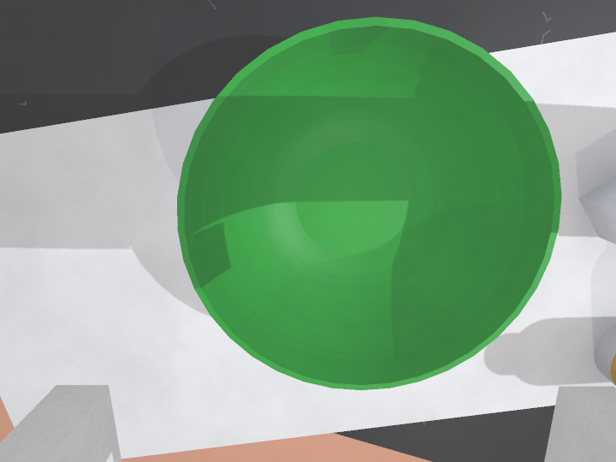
Between the bowl near [369, 204] and the surface at [151, 391], how far is it in cm? Just about 19.5 centimetres.
Let me check the distance from the surface at [223, 375] to the surface at [74, 30]. (in cm) I get 22.1 centimetres.
Tell me the distance from the viewpoint to the bowl near [369, 204]. (in cm) Around 22.7 centimetres.
